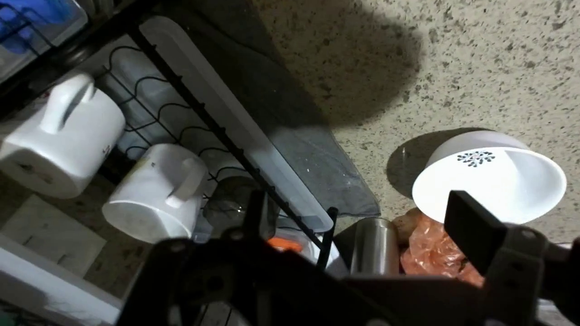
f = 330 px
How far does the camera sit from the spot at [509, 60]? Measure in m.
About 0.319 m.
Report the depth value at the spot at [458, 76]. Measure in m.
About 0.341 m.
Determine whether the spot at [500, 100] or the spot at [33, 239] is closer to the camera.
The spot at [500, 100].
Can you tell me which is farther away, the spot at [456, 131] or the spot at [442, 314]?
The spot at [456, 131].
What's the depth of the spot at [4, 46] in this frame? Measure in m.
About 0.337 m.
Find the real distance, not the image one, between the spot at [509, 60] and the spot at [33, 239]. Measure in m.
About 0.567 m.
